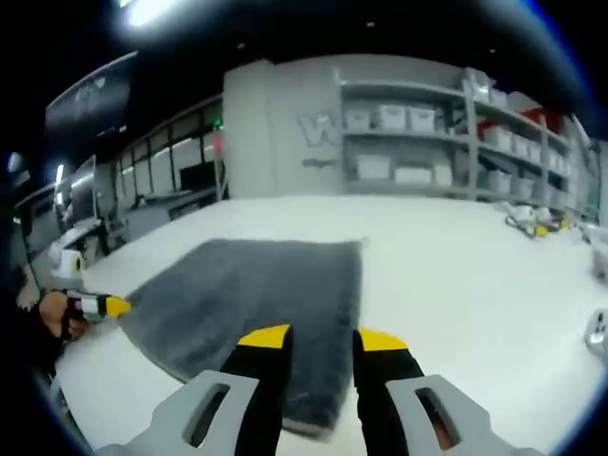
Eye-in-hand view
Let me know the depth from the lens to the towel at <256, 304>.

I'd say 26.3 cm.

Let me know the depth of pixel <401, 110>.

I'd say 162.1 cm.

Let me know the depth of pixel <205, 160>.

I'd say 330.3 cm.

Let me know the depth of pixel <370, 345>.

I'd say 8.3 cm.

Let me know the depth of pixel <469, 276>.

I'd say 27.5 cm.

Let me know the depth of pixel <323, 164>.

I'd say 262.2 cm.

